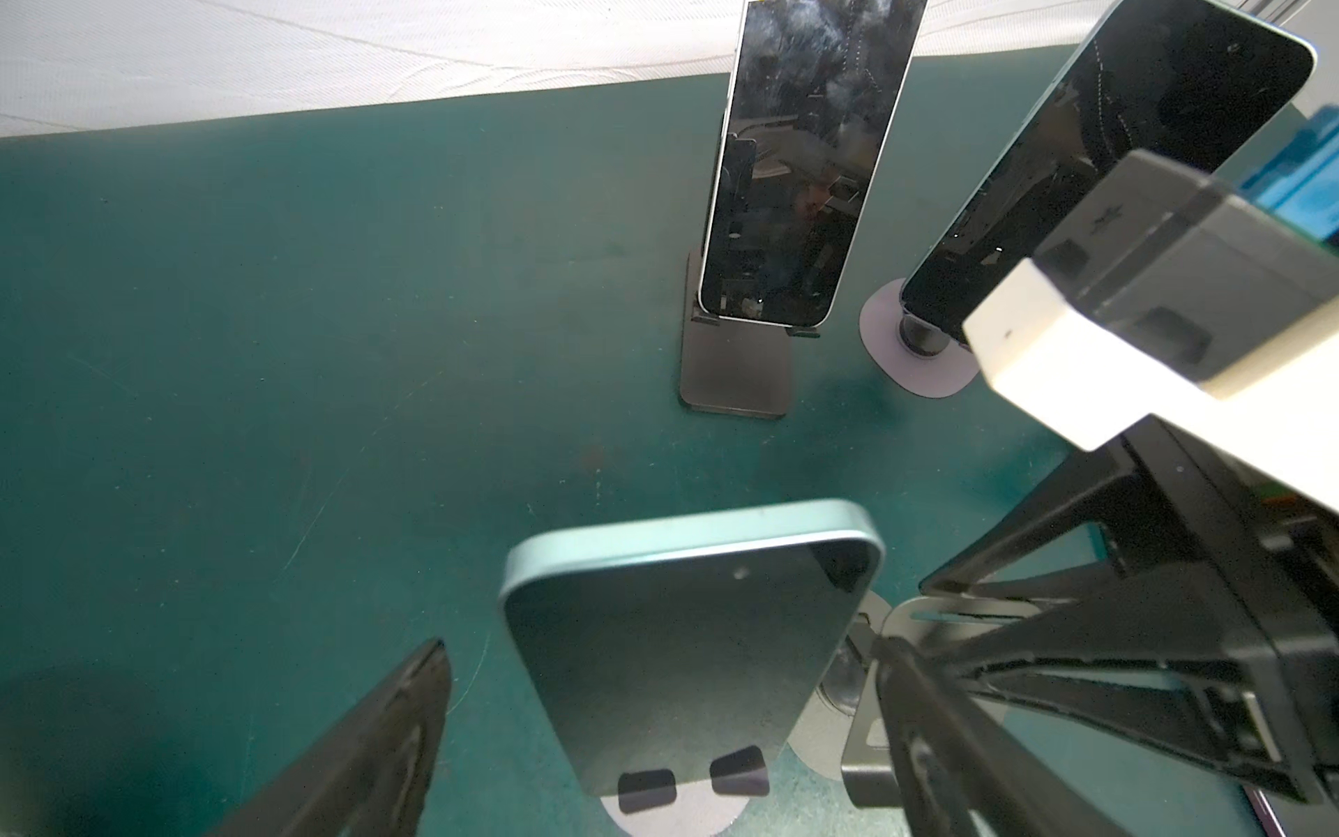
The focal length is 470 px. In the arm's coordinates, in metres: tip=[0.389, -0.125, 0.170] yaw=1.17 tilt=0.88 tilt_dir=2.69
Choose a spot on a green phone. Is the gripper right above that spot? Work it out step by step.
Green phone: pixel (681, 696)
Going straight down, the gripper lands at: (655, 670)
Error right in the picture ~ 0.009 m
Error up in the picture ~ -0.007 m
Picture right, in the arm's axes = (cos(yaw), sin(yaw)) = (cos(1.17), sin(1.17)) = (0.390, 0.921)
Picture up, in the arm's axes = (-sin(yaw), cos(yaw)) = (-0.921, 0.390)
Move = error right * picture right + error up * picture up = 0.009 * (0.390, 0.921) + (-0.007) * (-0.921, 0.390) = (0.010, 0.006) m
Goal = tip + move = (0.389, -0.125) + (0.010, 0.006) = (0.399, -0.119) m
Distance to move = sqrt(0.010**2 + 0.006**2) = 0.012 m
Lined up (within 0.02 m)? 0.012 < 0.02, so yes
